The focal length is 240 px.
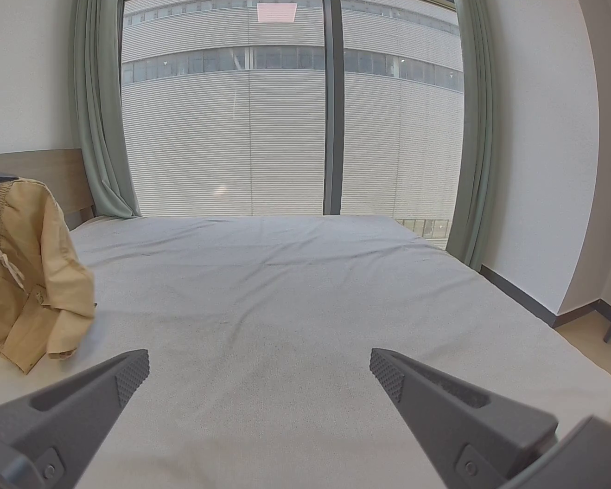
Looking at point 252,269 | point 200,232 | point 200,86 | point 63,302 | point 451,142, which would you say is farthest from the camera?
point 451,142

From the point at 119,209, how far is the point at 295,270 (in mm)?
1228

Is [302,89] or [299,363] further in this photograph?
[302,89]

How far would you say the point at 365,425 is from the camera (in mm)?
312

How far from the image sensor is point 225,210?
1513 mm

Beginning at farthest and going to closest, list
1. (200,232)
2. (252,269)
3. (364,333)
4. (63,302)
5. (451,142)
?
(451,142) > (200,232) > (252,269) > (364,333) > (63,302)

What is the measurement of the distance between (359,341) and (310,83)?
1.488m

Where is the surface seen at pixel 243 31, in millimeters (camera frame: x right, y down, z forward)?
(-330, -1336, 1149)

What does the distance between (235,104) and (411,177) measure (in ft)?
4.066

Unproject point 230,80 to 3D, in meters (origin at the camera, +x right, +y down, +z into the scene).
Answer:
(-0.433, -1.020, 1.247)

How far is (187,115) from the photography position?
4.138 feet

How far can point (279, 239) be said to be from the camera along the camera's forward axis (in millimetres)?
1044

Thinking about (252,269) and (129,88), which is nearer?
(252,269)

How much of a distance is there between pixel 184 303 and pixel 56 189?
1191 mm

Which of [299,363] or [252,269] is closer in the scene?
[299,363]

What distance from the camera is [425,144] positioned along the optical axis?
1497mm

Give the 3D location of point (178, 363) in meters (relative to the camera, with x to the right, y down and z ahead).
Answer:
(-0.230, 0.228, 0.385)

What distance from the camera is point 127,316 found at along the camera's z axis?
0.470m

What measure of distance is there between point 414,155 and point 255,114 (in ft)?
3.524

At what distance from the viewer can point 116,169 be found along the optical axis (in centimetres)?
113.5

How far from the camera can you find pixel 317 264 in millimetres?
830

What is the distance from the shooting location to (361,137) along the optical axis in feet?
4.650

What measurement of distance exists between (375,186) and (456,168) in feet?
2.186
